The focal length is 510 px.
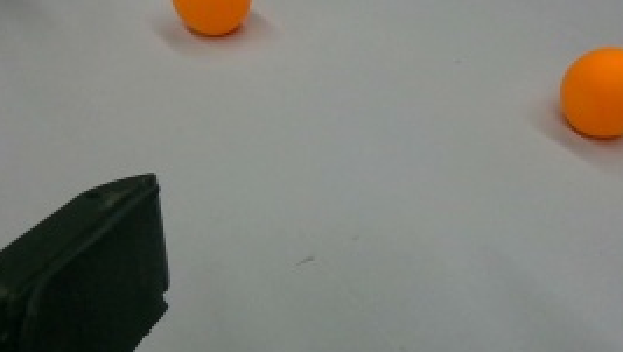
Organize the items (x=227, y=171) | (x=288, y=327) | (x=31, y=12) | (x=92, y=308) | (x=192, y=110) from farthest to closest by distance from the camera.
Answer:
1. (x=31, y=12)
2. (x=192, y=110)
3. (x=227, y=171)
4. (x=288, y=327)
5. (x=92, y=308)

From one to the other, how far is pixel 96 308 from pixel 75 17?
25.5 centimetres

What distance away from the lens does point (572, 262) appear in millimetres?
175

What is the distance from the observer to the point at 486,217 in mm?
189

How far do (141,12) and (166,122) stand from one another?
10.0 centimetres

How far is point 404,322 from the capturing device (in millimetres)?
157

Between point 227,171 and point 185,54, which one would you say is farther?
point 185,54

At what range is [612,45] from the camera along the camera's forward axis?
29.1cm

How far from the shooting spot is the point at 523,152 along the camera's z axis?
0.216 meters

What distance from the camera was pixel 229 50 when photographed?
26.5 centimetres

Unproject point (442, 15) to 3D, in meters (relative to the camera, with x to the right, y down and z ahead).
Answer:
(0.082, -0.100, 0.307)

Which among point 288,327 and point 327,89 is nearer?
point 288,327

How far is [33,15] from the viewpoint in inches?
11.05

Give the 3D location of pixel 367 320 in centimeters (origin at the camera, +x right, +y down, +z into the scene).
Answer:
(1.8, 4.5, 15.8)

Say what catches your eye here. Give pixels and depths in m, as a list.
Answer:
- plain ball (607, 92): 0.202 m

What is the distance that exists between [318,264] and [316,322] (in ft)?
0.071

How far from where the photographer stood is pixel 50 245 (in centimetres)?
6.6

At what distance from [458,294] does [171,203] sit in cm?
10.6
